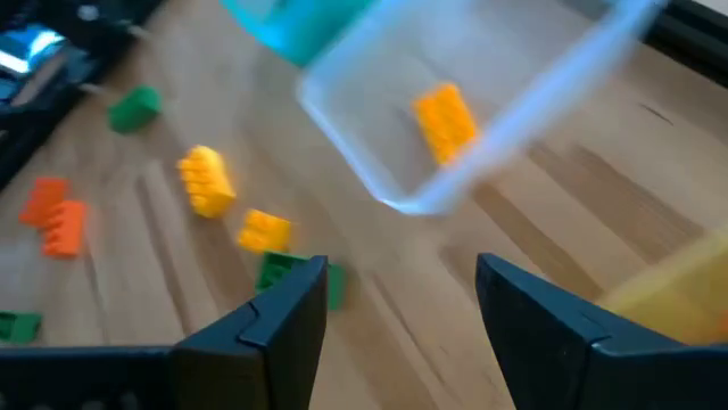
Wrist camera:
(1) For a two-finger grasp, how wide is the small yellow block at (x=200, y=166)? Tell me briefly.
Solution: I'd put it at 3.6 cm.
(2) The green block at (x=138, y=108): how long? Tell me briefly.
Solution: close to 6.9 cm
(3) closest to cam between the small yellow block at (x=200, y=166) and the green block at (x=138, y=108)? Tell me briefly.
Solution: I'd say the small yellow block.
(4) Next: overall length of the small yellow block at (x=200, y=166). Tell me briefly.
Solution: Best guess, 7.3 cm.
